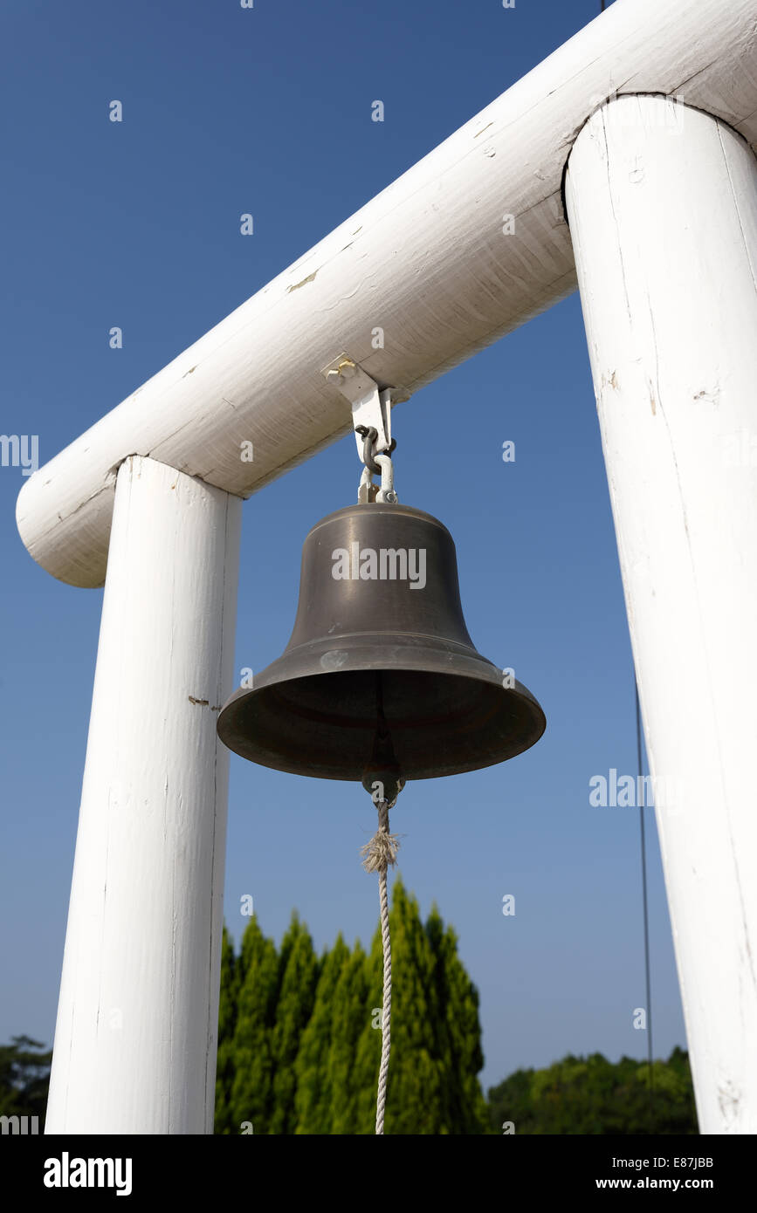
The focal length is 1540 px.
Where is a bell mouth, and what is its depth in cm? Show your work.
Location: (413, 715)
Edge pixels: (218, 717), (541, 709)
Size in the image = √((541 − 218)² + (717 − 709)²) = 323 px
True size ≈ 33.2 cm
Distance from the camera = focal length × true size / size in the image = 1540 × 33.2 / 323 = 158.3 cm
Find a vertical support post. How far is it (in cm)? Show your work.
Location: (152, 820)
Edge pixels: (127, 1131), (176, 471)
Size in the image = √((176 − 127)² + (1131 − 471)²) = 662 px
True size ≈ 68.4 cm
Distance from the camera = focal length × true size / size in the image = 1540 × 68.4 / 662 = 159.1 cm
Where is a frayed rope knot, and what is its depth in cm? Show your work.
Location: (381, 845)
Edge pixels: (376, 871), (386, 802)
Size in the image = √((386 − 376)² + (871 − 802)²) = 70 px
True size ≈ 6.2 cm
Distance from the camera = focal length × true size / size in the image = 1540 × 6.2 / 70 = 136.4 cm
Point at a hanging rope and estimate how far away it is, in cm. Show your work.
Location: (380, 864)
Edge pixels: (382, 801), (382, 1133)
Size in the image = 1133 − 801 = 332 px
True size ≈ 29.6 cm
Distance from the camera = focal length × true size / size in the image = 1540 × 29.6 / 332 = 137.3 cm
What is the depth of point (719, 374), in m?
1.23
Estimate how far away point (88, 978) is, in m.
1.54
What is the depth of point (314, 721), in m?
1.60
